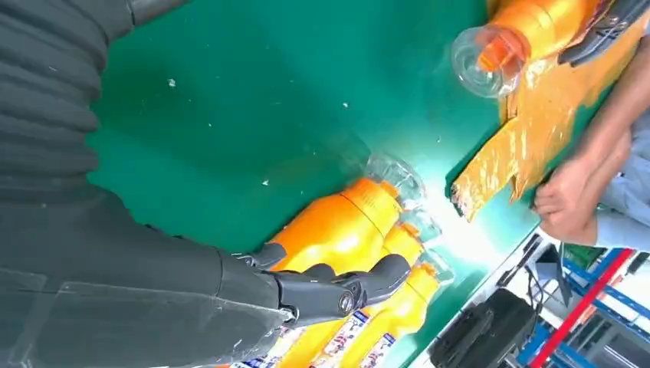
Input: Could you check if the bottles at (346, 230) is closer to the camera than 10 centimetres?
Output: no
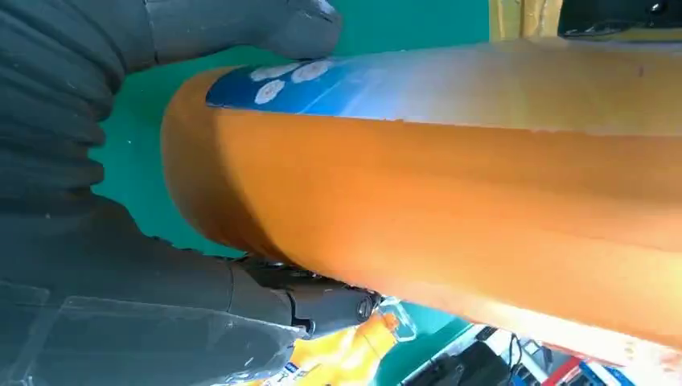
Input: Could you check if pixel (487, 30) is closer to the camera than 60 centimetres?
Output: yes
